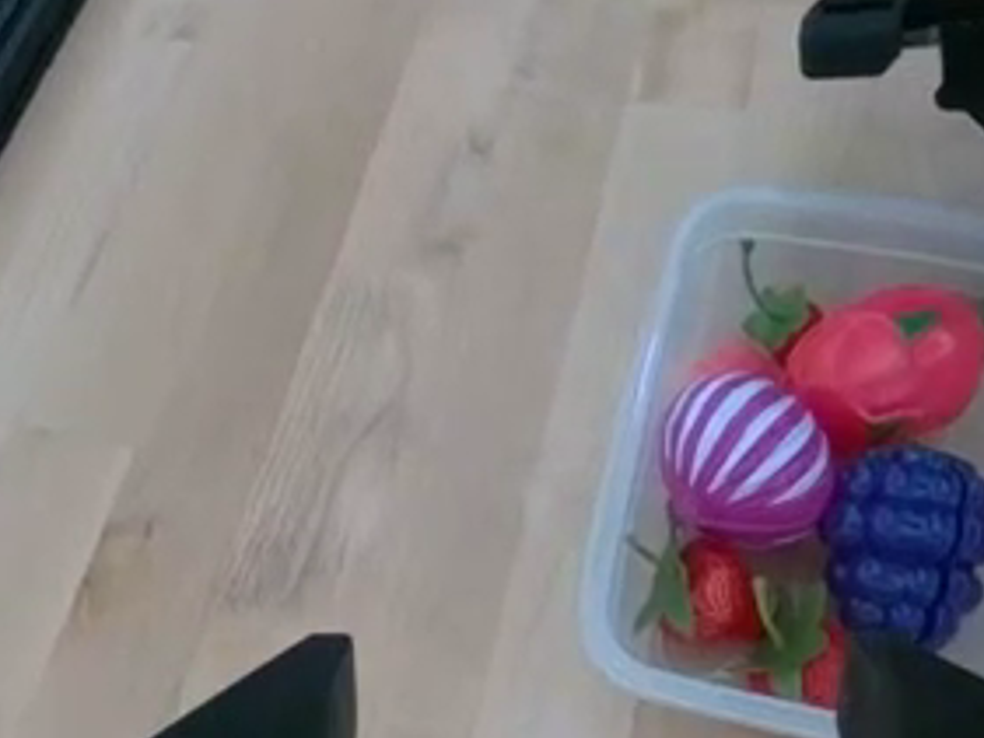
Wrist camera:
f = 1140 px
Q1. Would the red strawberry-like fruit located at (698, 606) be on the right or left hand side of a person facing the camera head-on?
A1. left

Q2. Where should a robot be, right or left of the magenta striped ball, to pull it away from the side edge of the picture it's nearest?
A2. left

Q3. If the photo is cropped starting at the lower edge, would the red strawberry-like fruit located at (698, 606) be removed before the magenta striped ball?
A3. yes

